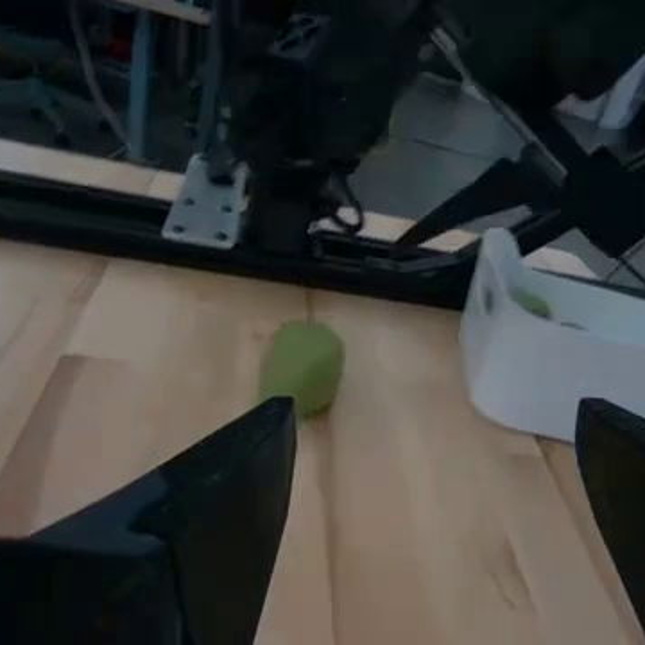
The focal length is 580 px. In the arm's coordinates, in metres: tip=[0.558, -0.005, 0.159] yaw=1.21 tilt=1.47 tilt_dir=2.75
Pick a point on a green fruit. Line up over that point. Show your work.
Green fruit: pixel (303, 364)
Spot straight below the gripper: below the image
Error right in the image ≈ -0.035 m
Error up in the image ≈ 0.177 m
Image right, in the arm's axes = (cos(yaw), sin(yaw)) = (cos(1.21), sin(1.21)) = (0.353, 0.936)
Image up, in the arm's axes = (-sin(yaw), cos(yaw)) = (-0.936, 0.353)
Move = error right × image right + error up × image up = -0.035 × (0.353, 0.936) + 0.177 × (-0.936, 0.353) = (-0.178, 0.030) m
Target = tip + move = (0.558, -0.005) + (-0.178, 0.030) = (0.380, 0.025) m
Distance to move = √((-0.178)² + 0.030²) = 0.181 m
Lined up already (within 0.02 m)? 0.181 ≥ 0.02, so no
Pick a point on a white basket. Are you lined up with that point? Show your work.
White basket: pixel (629, 350)
Spot straight below the gripper: below the image
Error right in the image ≈ 0.139 m
Error up in the image ≈ 0.195 m
Image right, in the arm's axes = (cos(yaw), sin(yaw)) = (cos(1.21), sin(1.21)) = (0.353, 0.936)
Image up, in the arm's axes = (-sin(yaw), cos(yaw)) = (-0.936, 0.353)
Move = error right × image right + error up × image up = 0.139 × (0.353, 0.936) + 0.195 × (-0.936, 0.353) = (-0.133, 0.199) m
Target = tip + move = (0.558, -0.005) + (-0.133, 0.199) = (0.425, 0.194) m
Distance to move = √((-0.133)² + 0.199²) = 0.239 m
Lined up (within 0.02 m)? 0.239 ≥ 0.02, so no
